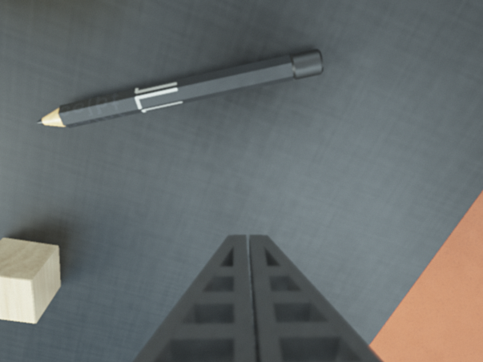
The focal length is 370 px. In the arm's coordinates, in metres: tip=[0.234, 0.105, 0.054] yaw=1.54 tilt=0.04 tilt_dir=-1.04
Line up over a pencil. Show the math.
Pencil: at (187, 90)
Where the gripper would land: (246, 148)
Gap right in the picture ≈ -0.025 m
Gap up in the picture ≈ 0.027 m
Picture right, in the arm's axes = (cos(yaw), sin(yaw)) = (cos(1.54), sin(1.54)) = (0.031, 1.000)
Picture up, in the arm's axes = (-sin(yaw), cos(yaw)) = (-1.000, 0.031)
Move = gap right × picture right + gap up × picture up = -0.025 × (0.031, 1.000) + 0.027 × (-1.000, 0.031) = (-0.028, -0.024) m
New position = tip + move = (0.234, 0.105) + (-0.028, -0.024) = (0.206, 0.081) m
Length of the move = √((-0.028)² + (-0.024)²) = 0.037 m
Lined up before moving (within 0.02 m)? 0.037 ≥ 0.02, so no
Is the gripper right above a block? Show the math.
Block: at (15, 280)
Where the gripper would land: (246, 148)
Gap right in the picture ≈ -0.103 m
Gap up in the picture ≈ -0.056 m
Picture right, in the arm's axes = (cos(yaw), sin(yaw)) = (cos(1.54), sin(1.54)) = (0.031, 1.000)
Picture up, in the arm's axes = (-sin(yaw), cos(yaw)) = (-1.000, 0.031)
Move = gap right × picture right + gap up × picture up = -0.103 × (0.031, 1.000) + (-0.056) × (-1.000, 0.031) = (0.053, -0.105) m
New position = tip + move = (0.234, 0.105) + (0.053, -0.105) = (0.287, 0.000) m
Length of the move = √(0.053² + (-0.105)²) = 0.118 m
Lined up (within 0.02 m)? 0.118 ≥ 0.02, so no
